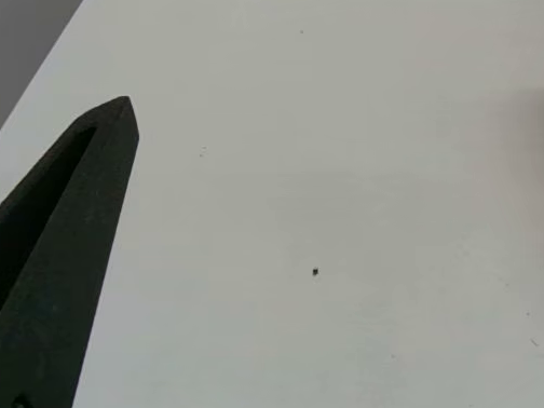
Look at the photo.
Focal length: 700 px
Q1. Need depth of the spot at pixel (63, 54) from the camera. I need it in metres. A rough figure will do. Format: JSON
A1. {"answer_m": 0.53}

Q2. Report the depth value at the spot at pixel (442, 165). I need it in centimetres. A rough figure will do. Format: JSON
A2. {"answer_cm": 41}

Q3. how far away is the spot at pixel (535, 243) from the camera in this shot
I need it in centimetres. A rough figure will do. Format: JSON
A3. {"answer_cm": 37}

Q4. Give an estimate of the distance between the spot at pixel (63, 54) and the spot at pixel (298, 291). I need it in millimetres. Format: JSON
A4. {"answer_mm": 286}

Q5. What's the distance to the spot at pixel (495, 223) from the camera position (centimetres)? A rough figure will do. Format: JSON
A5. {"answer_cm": 38}

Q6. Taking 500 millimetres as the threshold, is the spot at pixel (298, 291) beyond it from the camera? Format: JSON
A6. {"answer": false}

